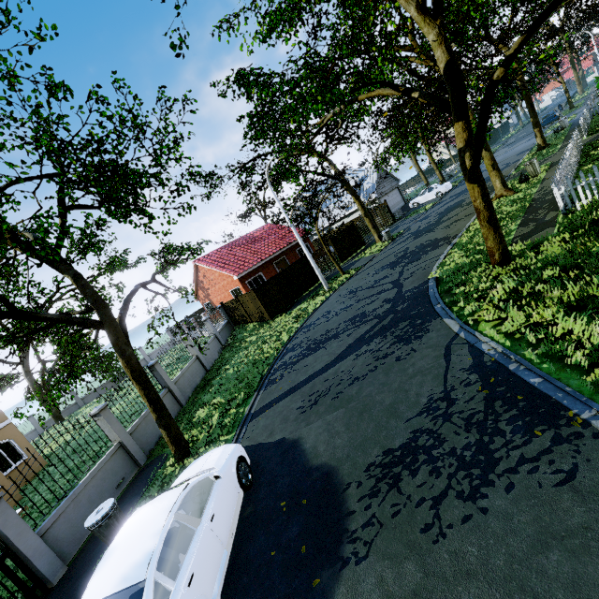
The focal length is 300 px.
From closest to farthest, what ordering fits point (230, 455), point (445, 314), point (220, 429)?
point (230, 455) < point (445, 314) < point (220, 429)

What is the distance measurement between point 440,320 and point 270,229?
1068 inches

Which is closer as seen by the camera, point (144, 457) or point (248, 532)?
point (248, 532)

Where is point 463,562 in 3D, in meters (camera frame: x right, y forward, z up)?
(1.85, 3.38, -2.97)

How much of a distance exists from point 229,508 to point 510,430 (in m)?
4.94

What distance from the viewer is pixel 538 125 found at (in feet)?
77.3

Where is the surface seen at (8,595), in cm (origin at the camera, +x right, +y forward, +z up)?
(-696, 717, -709)

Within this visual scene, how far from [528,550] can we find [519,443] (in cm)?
142

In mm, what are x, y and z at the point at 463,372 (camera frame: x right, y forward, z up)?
(3376, 6156, -1491)

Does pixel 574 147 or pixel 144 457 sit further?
pixel 574 147

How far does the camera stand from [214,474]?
562cm

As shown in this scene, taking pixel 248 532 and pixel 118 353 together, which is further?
pixel 118 353

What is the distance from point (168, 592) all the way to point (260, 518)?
5.49 ft

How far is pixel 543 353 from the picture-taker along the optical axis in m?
5.52

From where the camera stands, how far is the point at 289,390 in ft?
31.8

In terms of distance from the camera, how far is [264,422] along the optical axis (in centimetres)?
872

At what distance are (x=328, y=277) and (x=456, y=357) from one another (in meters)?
17.7

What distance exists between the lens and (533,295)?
273 inches

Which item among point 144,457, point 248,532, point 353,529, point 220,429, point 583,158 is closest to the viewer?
point 353,529

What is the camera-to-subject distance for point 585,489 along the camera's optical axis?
3.39 metres

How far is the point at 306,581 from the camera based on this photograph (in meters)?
4.11

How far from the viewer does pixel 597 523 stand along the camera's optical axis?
3088 millimetres

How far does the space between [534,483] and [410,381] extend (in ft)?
10.3
